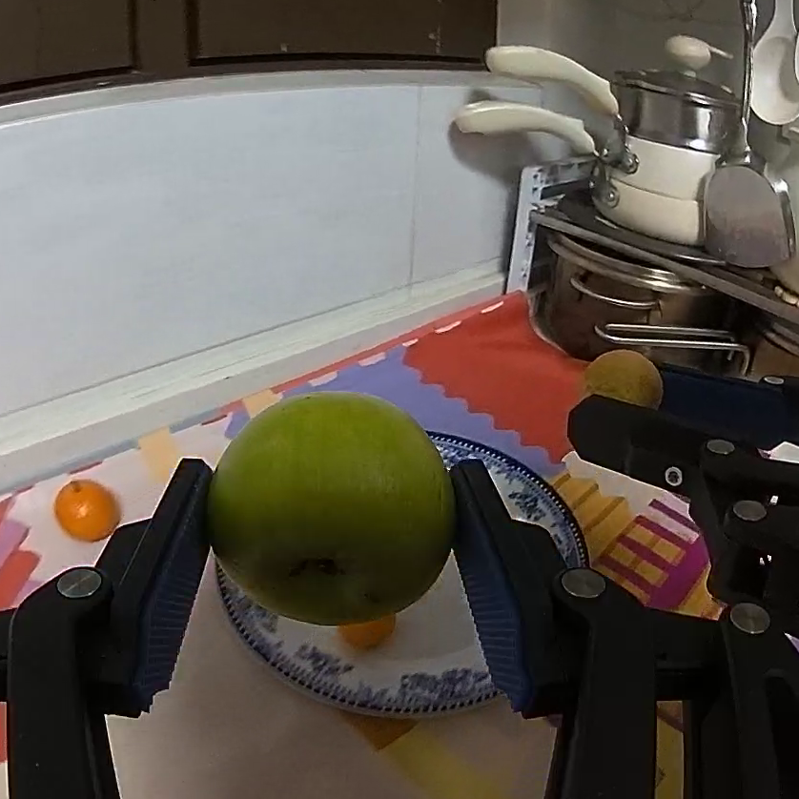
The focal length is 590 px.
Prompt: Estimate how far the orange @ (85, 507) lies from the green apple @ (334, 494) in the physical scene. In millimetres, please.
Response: 285mm

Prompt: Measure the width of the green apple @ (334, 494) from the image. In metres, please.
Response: 0.045m

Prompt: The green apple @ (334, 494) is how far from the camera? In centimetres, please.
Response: 9.4cm

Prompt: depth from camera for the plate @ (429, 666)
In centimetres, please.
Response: 25.3cm

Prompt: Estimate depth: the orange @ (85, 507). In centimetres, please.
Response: 32.2cm

